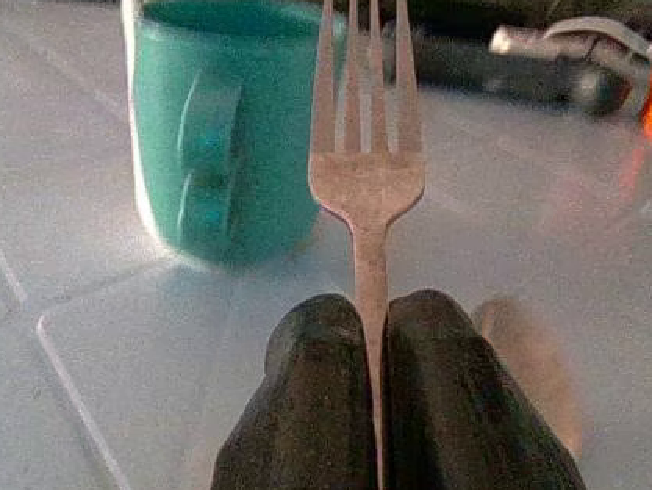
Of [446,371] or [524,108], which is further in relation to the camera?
[524,108]

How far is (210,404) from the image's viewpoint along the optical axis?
0.20 m

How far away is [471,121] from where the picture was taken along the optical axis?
47.4 cm

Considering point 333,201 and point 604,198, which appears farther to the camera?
point 604,198

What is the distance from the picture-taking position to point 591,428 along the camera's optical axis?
0.21 meters

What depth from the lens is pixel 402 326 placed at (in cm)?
8.4

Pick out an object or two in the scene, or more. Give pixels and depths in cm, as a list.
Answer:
- fork [368, 185]: 12.6 cm

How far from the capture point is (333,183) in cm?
12.7

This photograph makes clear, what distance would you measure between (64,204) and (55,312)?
8.4 centimetres

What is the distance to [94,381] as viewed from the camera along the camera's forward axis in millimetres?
199

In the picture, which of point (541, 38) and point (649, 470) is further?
point (541, 38)

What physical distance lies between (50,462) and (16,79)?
36.1 centimetres

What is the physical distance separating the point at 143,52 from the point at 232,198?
0.188 ft

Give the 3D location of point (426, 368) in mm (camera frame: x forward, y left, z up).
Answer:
(72, -12, -14)

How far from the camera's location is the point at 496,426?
64mm

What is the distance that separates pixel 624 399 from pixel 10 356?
0.701 ft

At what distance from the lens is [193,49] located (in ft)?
0.67

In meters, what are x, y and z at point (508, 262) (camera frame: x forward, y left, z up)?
(0.302, -0.087, -0.008)
